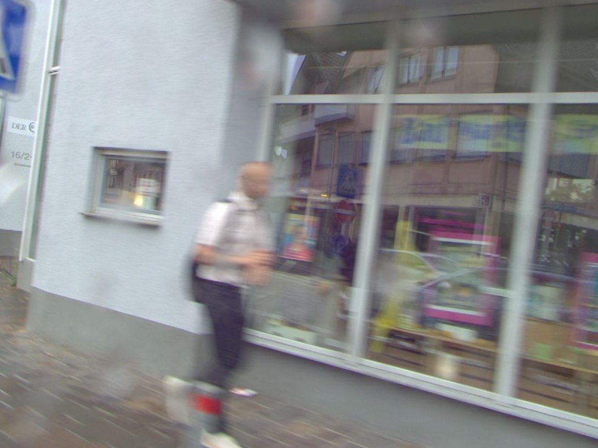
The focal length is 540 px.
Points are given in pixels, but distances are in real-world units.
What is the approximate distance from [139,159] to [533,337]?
150 inches

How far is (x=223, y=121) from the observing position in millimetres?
4769

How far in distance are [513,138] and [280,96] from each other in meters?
2.02

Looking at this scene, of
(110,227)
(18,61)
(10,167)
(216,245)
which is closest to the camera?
(216,245)

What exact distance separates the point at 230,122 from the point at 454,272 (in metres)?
2.29

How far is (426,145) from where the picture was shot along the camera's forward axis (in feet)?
14.5

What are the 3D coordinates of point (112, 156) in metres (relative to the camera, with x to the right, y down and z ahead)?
(-1.94, -0.67, 5.45)

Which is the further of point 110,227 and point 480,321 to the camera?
point 110,227

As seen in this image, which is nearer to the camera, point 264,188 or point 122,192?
point 264,188

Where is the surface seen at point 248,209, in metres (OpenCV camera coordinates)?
(-0.34, -0.09, 3.57)

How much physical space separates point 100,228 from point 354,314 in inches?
105

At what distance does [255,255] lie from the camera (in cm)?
348

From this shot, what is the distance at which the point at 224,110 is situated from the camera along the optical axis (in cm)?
478

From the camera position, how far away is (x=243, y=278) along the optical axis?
11.5ft

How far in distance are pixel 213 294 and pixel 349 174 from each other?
10118 mm

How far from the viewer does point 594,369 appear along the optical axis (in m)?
4.14

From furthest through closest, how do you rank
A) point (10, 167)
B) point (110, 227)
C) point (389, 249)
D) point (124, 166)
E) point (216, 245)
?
point (10, 167), point (389, 249), point (124, 166), point (110, 227), point (216, 245)

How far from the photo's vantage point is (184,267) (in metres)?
4.10

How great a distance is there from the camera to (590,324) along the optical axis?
4.11 m

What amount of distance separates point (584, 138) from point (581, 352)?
1.45 metres

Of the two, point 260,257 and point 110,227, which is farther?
point 110,227

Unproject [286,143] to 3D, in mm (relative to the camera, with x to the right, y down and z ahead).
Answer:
(-132, -783, 5457)

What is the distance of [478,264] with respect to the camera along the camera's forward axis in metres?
4.53
